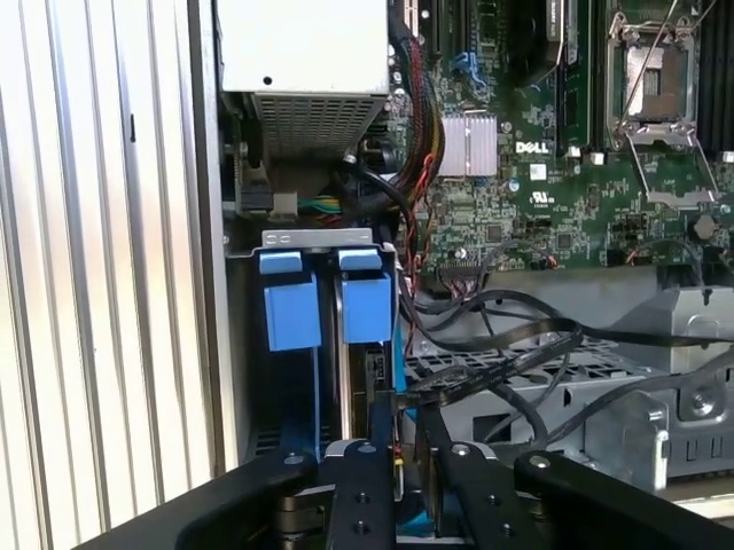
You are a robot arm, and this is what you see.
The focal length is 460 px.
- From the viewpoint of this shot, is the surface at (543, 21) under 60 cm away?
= yes
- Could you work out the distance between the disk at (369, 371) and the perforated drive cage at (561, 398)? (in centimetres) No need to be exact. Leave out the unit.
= 14
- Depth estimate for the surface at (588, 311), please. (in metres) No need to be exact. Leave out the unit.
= 0.37
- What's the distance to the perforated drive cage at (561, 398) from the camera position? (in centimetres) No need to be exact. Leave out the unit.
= 27
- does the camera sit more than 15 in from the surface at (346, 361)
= no
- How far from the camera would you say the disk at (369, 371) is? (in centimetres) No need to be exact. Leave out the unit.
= 20
